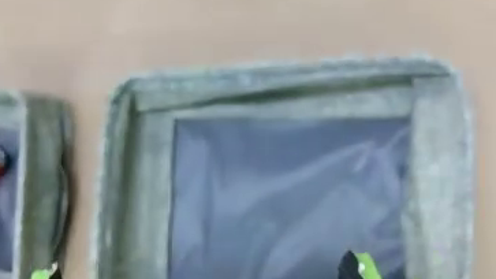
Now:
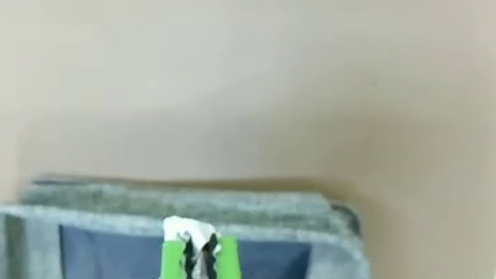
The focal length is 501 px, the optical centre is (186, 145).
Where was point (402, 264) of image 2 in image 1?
[488, 142]
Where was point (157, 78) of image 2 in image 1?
out of view
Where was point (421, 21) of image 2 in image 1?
out of view
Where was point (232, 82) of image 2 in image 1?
out of view
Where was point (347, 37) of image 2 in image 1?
out of view
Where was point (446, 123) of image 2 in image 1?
out of view
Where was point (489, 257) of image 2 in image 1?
out of view
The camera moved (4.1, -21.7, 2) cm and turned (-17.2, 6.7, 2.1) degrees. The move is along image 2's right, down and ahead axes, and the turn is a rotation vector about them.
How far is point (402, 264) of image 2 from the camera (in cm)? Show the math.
In image 1: (488, 142)
Lens distortion: too large to triangulate
Depth ≈ 35.9 cm
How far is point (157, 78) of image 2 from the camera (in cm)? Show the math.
In image 1: out of view, so can't triangulate
Depth ≈ 37.3 cm
